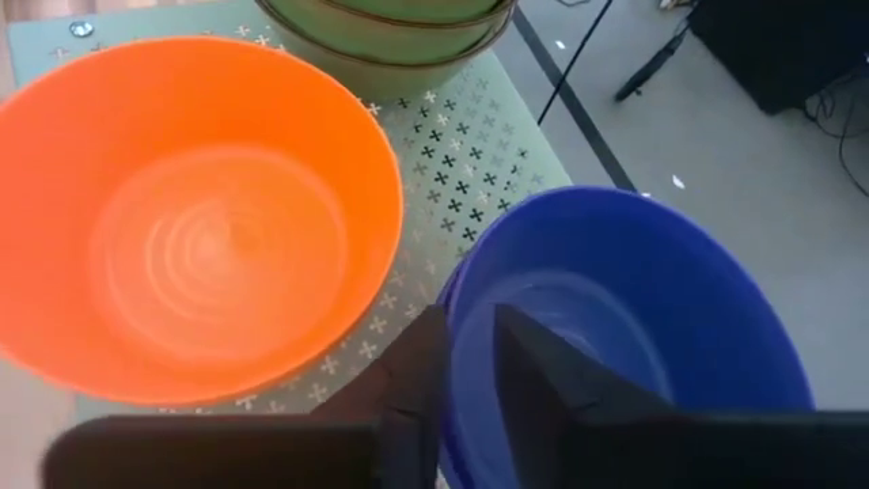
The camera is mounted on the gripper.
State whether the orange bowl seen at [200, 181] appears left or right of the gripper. left
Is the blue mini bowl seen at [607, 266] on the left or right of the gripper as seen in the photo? right
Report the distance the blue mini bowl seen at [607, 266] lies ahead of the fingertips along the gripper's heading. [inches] ~1.9 inches
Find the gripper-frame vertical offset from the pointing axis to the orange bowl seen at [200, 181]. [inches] up by 0.7 inches
